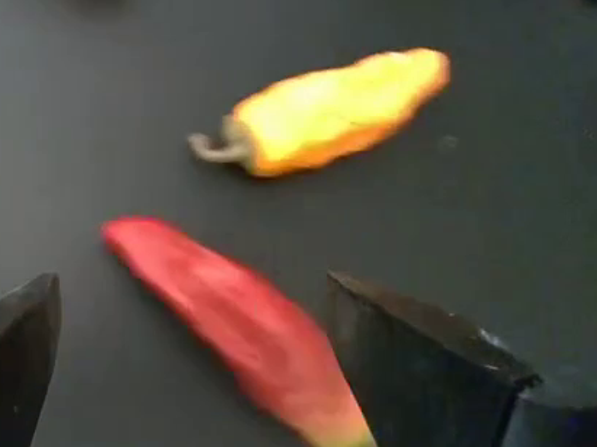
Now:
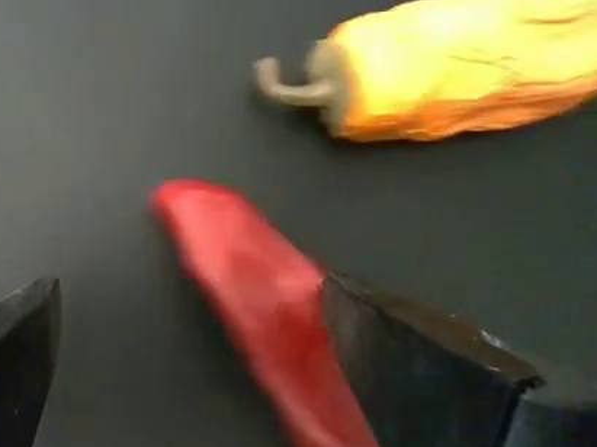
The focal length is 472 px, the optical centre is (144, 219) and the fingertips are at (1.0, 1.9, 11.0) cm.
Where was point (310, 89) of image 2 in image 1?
[229, 150]
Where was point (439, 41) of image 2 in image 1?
[300, 105]
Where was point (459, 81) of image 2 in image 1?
[319, 128]
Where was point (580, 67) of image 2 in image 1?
[397, 104]
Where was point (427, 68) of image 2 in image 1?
[298, 122]
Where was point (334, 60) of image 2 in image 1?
[241, 128]
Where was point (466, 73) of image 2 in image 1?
[323, 122]
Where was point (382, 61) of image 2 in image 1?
[268, 125]
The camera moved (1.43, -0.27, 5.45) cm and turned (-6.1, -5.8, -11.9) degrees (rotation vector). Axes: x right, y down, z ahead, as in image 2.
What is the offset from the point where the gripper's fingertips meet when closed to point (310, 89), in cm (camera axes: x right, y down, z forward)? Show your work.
In image 1: (229, 150)
Lens distortion: small
Without the rotation = (229, 150) rotated by (6.1, 5.8, 11.9) degrees = (300, 121)
Shift in y = 121 - 89 = 32 px
Pixels from centre = 121 - 219 = -98 px
Depth = (focal length * move down - pixels from centre * move ahead) / shift = (472 * (-0.27) - (-98) * 5.45) / 32 = (-127.44 - (-534.1)) / 32 = 406.66 / 32 = 12.7 cm
Right of the camera = (x - centre x) * depth / focal length = (310 - 144) * 12.7 / 472 = 4.5 cm
Down from the camera = (y - centre y) * depth / focal length = (89 - 219) * 12.7 / 472 = -3.5 cm
From the fingertips = (right, down, depth) - fingertips = (4.5, -3.5, 12.7) - (1.0, 1.9, 11.0) = (3.5, -5.4, 1.7) cm
If I closed now, would that point be between the fingertips? no
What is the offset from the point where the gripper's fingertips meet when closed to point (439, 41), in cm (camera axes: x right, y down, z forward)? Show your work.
In image 1: (300, 105)
Lens distortion: too large to triangulate
Estimated depth ~ 12.3 cm
Right of the camera = (x - centre x) * depth / focal length = (439 - 144) * 12.3 / 472 = 7.7 cm
Down from the camera = (y - centre y) * depth / focal length = (41 - 219) * 12.3 / 472 = -4.6 cm
From the fingertips = (right, down, depth) - fingertips = (7.7, -4.6, 12.3) - (1.0, 1.9, 11.0) = (6.7, -6.5, 1.3) cm
If I closed now, would that point be between the fingertips? no
